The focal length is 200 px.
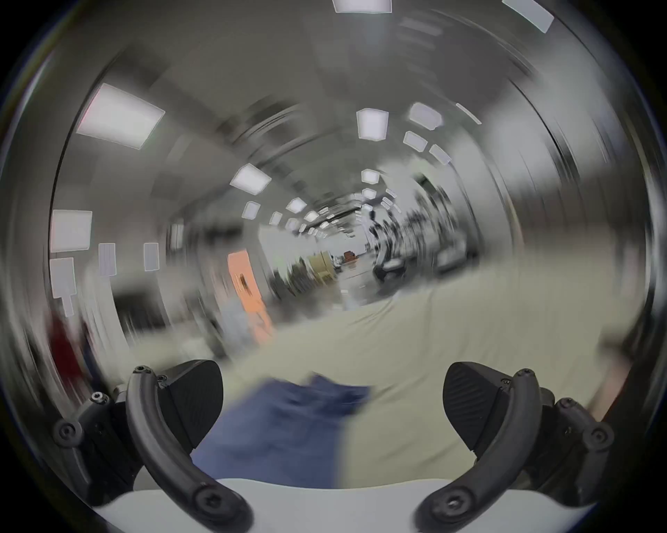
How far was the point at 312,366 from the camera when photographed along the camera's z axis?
64.2 centimetres

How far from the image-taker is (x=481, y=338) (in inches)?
18.75

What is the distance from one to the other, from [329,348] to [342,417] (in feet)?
1.363

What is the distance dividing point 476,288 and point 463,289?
80 millimetres

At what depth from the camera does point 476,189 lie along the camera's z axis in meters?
2.774

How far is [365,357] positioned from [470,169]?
12.190ft

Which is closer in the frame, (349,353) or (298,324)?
(349,353)

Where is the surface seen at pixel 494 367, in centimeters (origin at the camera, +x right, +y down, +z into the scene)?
(39.2, 24.6, 33.3)

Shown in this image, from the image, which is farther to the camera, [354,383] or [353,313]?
[353,313]

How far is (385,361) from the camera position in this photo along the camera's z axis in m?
0.561

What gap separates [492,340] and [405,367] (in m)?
0.281

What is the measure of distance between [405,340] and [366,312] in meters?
0.478

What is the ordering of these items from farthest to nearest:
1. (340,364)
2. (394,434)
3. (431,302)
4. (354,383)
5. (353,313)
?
(353,313), (431,302), (340,364), (354,383), (394,434)

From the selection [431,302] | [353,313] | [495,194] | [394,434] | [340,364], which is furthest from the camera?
[495,194]

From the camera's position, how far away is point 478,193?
2.751 metres

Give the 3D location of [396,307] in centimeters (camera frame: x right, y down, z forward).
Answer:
(35.2, 22.6, 106.7)

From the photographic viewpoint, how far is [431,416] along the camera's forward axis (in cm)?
28.6

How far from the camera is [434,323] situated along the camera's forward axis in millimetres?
701

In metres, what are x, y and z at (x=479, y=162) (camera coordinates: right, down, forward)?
(2.343, -1.679, 2.302)

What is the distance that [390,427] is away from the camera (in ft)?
0.966

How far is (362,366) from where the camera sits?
568mm

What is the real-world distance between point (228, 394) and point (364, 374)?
456 millimetres

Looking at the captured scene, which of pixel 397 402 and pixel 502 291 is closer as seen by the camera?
pixel 397 402
